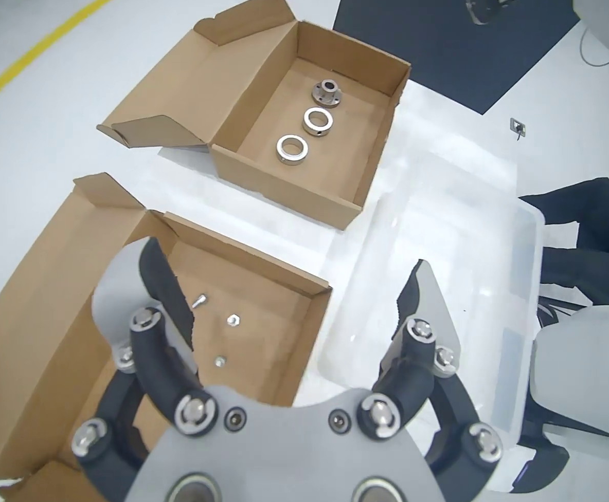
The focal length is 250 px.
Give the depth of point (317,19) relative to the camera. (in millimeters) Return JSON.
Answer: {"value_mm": 1649}
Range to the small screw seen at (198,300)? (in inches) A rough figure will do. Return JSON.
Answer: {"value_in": 12}
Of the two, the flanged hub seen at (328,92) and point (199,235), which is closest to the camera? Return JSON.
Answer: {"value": "point (199,235)"}
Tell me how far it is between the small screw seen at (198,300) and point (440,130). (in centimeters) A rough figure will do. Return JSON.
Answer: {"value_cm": 53}
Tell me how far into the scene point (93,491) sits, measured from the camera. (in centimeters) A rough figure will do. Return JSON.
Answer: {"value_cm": 21}
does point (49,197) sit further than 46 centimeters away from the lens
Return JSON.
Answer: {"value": true}
